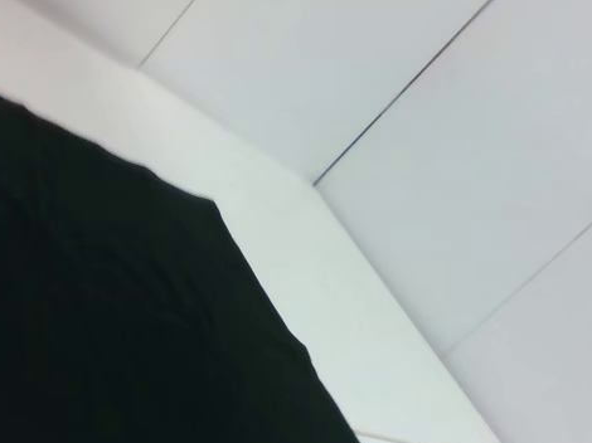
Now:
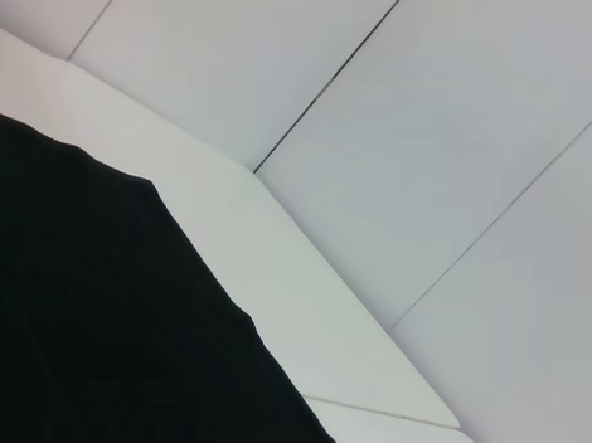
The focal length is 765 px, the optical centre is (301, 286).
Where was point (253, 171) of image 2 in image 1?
[312, 185]
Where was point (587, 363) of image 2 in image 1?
out of view
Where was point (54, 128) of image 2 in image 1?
[122, 142]
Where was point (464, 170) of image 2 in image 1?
[530, 197]
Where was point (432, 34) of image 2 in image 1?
[505, 55]
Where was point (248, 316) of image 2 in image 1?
[304, 347]
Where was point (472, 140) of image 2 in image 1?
[541, 167]
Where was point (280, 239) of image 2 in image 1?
[336, 258]
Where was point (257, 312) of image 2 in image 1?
[313, 341]
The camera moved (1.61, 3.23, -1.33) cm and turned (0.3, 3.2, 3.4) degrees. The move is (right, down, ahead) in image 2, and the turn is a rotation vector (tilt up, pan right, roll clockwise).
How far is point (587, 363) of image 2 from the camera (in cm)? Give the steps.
Match in image 1: out of view, so can't triangulate
Depth ~ 94.5 cm
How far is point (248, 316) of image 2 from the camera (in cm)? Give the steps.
Match in image 1: (304, 347)
Lens distortion: small
Corrected for the turn = (304, 347) rotated by (-0.3, -3.2, -3.4) degrees = (265, 352)
Parallax in y = 352 - 316 = 36 px
Pixels from centre = 352 - 286 = 66 px
Depth = (focal length * move down - pixels from centre * move ahead) / parallax = (765 * 3.23 - 66 * (-1.33)) / 36 = (2470.95 - (-87.78)) / 36 = 2558.73 / 36 = 71.1 cm
